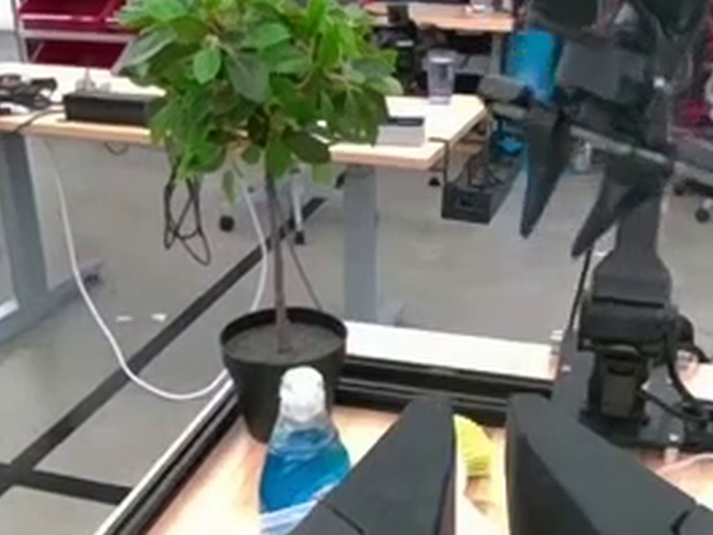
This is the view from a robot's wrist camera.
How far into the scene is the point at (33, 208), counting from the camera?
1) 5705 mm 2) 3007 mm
2
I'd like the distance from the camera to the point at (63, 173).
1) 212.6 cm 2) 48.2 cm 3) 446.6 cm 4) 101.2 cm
3
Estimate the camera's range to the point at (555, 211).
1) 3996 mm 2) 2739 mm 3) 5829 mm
1
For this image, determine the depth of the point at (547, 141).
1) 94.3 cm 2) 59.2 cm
2
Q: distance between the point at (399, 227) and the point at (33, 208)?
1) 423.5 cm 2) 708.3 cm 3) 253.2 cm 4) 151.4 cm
4
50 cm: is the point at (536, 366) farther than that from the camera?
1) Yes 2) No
1
